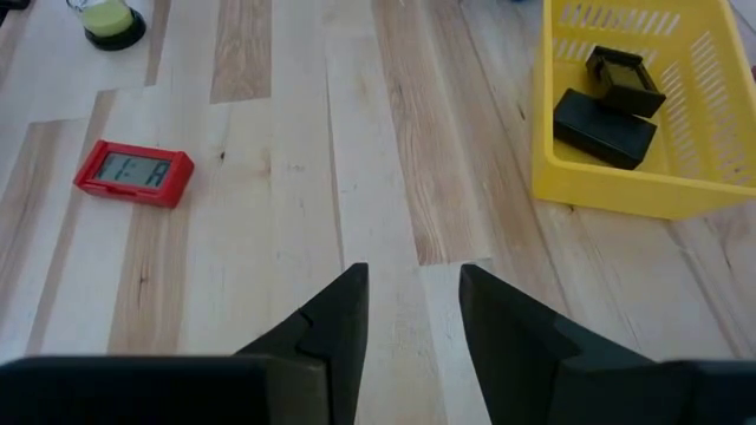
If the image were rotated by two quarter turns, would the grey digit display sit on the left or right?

Right.

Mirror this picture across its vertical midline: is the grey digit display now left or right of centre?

Right.

